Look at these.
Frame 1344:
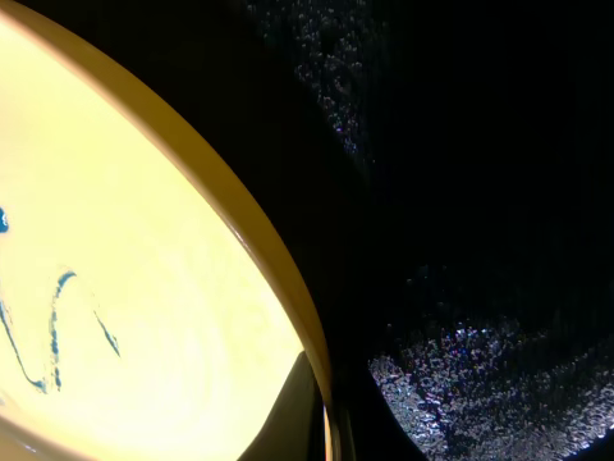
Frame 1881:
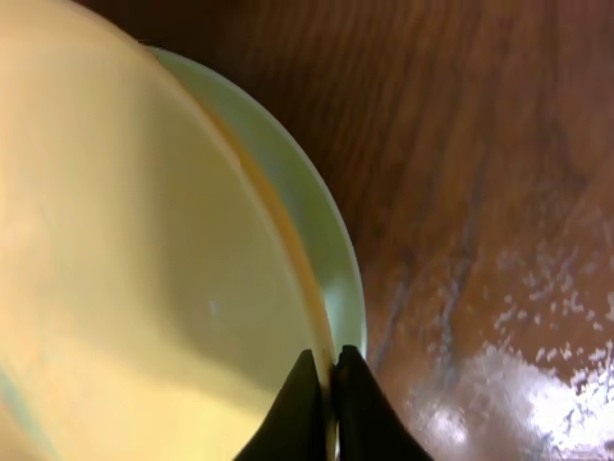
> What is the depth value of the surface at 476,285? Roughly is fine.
Its depth is about 14 cm.
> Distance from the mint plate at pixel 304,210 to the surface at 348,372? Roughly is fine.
Approximately 6 cm.
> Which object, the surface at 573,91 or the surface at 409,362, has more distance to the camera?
Looks like the surface at 409,362.
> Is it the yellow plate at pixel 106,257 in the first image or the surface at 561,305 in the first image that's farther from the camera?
I'd go with the yellow plate at pixel 106,257 in the first image.
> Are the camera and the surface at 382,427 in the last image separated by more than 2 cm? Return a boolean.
True
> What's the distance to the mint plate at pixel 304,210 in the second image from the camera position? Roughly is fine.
The mint plate at pixel 304,210 in the second image sits about 13 cm away.
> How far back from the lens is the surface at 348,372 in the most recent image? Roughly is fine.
Estimated at 8 cm.
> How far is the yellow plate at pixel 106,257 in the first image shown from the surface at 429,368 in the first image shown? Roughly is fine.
Looks like 8 cm.
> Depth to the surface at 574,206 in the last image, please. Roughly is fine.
12 cm.
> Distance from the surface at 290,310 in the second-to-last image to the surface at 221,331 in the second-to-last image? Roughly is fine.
Around 3 cm, point to point.
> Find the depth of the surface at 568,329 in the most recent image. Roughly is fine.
Somewhere near 13 cm.
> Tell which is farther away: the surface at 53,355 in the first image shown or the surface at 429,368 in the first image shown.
The surface at 53,355 in the first image shown is farther.
